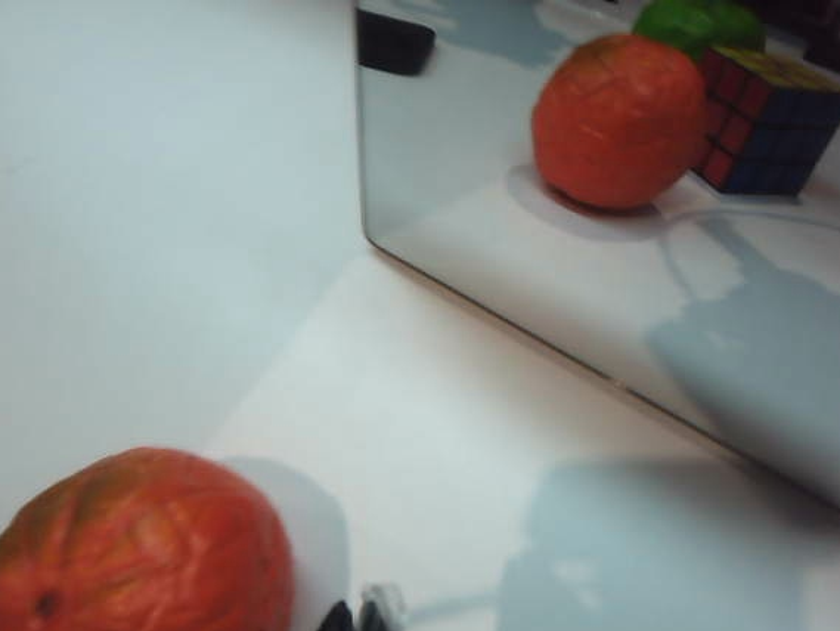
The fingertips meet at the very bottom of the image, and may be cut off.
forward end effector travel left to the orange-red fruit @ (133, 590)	0.03 m
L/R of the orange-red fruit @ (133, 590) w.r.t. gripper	left
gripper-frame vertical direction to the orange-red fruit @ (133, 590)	down
